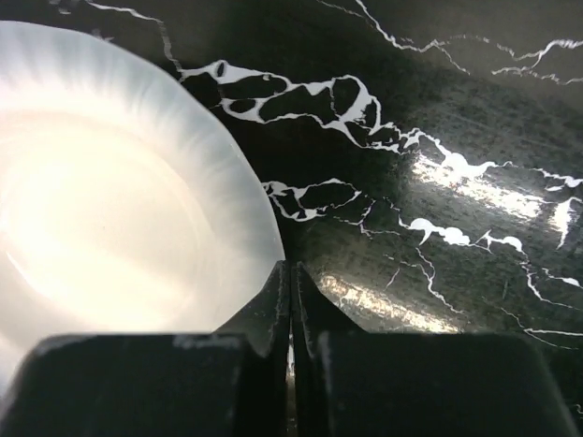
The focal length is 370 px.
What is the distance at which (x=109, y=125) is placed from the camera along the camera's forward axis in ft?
0.572

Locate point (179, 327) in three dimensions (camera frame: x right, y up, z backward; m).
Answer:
(-0.062, -0.060, -0.201)

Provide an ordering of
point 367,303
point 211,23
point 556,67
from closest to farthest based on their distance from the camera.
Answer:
point 556,67
point 211,23
point 367,303

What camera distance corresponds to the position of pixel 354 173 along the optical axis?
179mm

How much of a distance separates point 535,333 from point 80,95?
248mm

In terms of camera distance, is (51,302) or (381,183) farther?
(51,302)

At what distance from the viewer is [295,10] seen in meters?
0.165

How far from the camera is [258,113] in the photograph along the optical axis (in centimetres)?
18.2

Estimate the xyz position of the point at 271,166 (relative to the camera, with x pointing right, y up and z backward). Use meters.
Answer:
(-0.010, 0.027, -0.187)

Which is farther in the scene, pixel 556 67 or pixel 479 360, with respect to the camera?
pixel 556 67

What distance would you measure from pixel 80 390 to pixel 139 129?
16.1cm

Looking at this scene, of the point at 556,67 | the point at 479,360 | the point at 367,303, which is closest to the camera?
the point at 479,360

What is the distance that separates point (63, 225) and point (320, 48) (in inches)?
6.41

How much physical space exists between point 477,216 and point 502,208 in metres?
0.011

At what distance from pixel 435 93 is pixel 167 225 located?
143 mm

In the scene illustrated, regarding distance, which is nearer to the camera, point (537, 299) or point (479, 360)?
point (479, 360)

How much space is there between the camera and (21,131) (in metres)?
0.182

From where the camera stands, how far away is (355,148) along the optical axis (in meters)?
0.176

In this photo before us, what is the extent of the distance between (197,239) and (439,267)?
0.402 feet

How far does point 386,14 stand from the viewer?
0.517ft

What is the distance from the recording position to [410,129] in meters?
0.168

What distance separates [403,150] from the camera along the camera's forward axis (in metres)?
0.171

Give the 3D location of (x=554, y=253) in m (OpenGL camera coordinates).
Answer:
(0.123, -0.016, -0.168)
